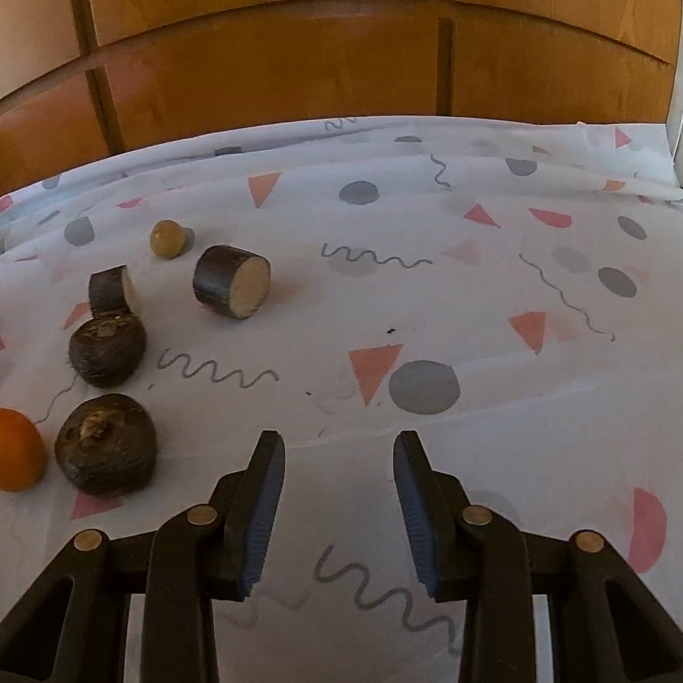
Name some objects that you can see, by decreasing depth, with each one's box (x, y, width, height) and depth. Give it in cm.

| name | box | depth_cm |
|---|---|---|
| brown sugarcane piece | [88, 265, 51, 53] | 18.3 |
| brown sugarcane piece | [193, 245, 78, 74] | 17.9 |
| brown sugarcane piece | [68, 313, 79, 75] | 16.2 |
| brown sugarcane piece | [54, 393, 103, 103] | 12.3 |

